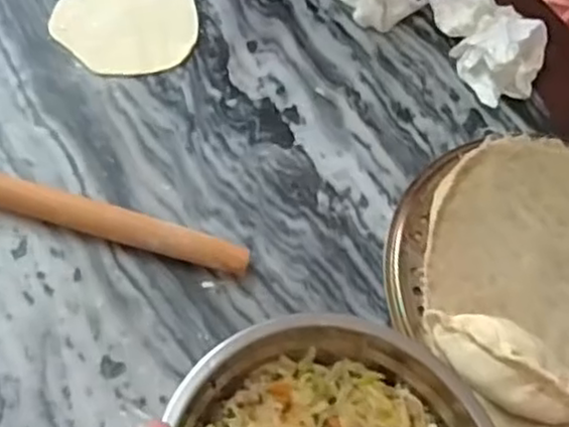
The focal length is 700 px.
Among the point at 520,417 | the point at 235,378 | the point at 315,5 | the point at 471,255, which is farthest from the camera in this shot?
the point at 315,5

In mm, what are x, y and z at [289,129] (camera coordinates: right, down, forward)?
(4, -73, 606)

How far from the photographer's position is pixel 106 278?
1.717ft

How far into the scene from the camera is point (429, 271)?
567 millimetres

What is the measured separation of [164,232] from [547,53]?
386 millimetres

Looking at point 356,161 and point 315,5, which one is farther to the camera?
point 315,5

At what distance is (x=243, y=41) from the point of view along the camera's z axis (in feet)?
2.100

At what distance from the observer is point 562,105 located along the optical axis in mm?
664

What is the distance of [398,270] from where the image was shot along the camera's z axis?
0.562m

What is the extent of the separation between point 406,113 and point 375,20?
3.86 inches

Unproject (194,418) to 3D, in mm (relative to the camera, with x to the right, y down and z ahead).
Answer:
(-56, 127, 446)

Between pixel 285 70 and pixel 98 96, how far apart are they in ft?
0.555

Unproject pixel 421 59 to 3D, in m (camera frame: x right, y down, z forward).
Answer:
(0.126, -0.143, 0.661)

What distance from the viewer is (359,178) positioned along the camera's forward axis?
23.45 inches

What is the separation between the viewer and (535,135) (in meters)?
0.637

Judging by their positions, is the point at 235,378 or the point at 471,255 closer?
the point at 235,378

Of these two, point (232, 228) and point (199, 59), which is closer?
point (232, 228)

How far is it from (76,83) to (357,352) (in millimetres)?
324

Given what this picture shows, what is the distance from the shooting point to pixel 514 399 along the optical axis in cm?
50.7

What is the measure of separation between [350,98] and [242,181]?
5.25 inches

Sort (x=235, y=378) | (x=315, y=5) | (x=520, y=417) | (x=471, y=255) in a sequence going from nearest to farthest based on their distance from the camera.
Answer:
(x=235, y=378) < (x=520, y=417) < (x=471, y=255) < (x=315, y=5)

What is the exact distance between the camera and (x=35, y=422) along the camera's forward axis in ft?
1.548

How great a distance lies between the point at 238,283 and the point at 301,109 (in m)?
0.174
